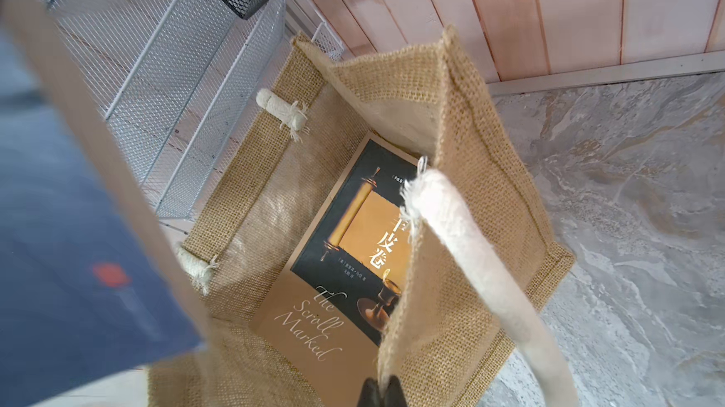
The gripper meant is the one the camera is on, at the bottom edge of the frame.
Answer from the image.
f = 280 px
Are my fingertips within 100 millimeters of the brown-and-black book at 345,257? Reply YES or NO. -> NO.
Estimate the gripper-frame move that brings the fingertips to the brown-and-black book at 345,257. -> 35 millimeters to the left, 37 millimeters down and 147 millimeters forward.
